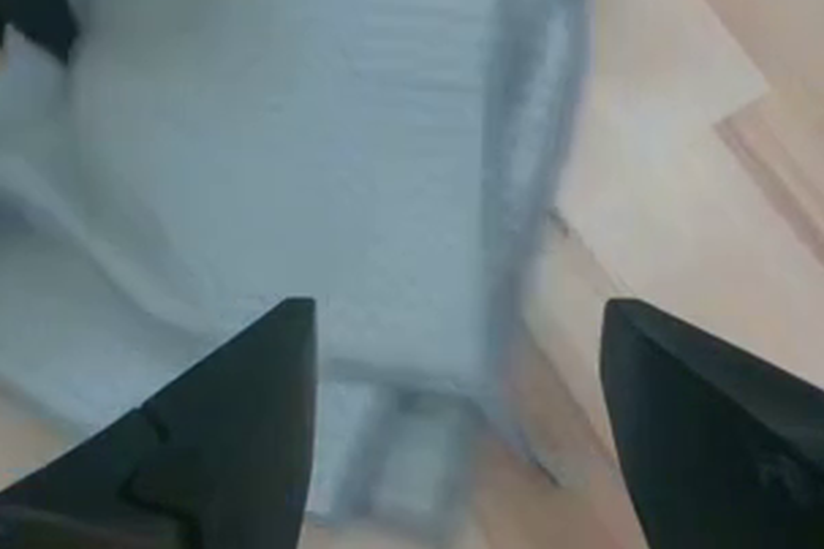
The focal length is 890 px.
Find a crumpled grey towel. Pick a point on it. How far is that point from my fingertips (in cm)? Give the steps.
Where the fingertips would meet: at (460, 331), depth ~ 10.9 cm
Crumpled grey towel: at (292, 93), depth ~ 25.3 cm
Forward = object depth - fingertip depth = 25.3 - 10.9 = 14.4 cm
Right of the fingertips ~ -3.4 cm
Down from the fingertips ~ -4.3 cm
Total distance = sqrt(forward**2 + right**2 + down**2) = sqrt(14.4**2 + (-3.4)**2 + (-4.3)**2) = 15.4 cm
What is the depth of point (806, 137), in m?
0.247
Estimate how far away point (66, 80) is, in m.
0.268
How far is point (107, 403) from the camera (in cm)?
25.5
